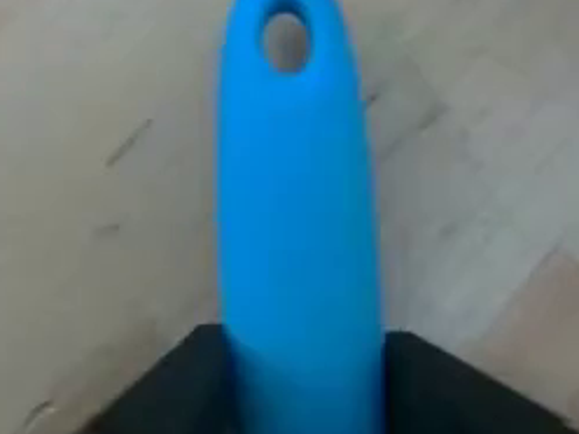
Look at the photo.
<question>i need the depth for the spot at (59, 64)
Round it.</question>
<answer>0.12 m</answer>
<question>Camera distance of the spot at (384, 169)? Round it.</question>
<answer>0.12 m</answer>
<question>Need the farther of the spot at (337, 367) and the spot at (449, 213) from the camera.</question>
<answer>the spot at (449, 213)</answer>
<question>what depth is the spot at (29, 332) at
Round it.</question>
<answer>0.12 m</answer>
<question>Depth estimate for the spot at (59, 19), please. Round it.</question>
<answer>0.12 m</answer>
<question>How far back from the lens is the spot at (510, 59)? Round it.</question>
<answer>0.13 m</answer>
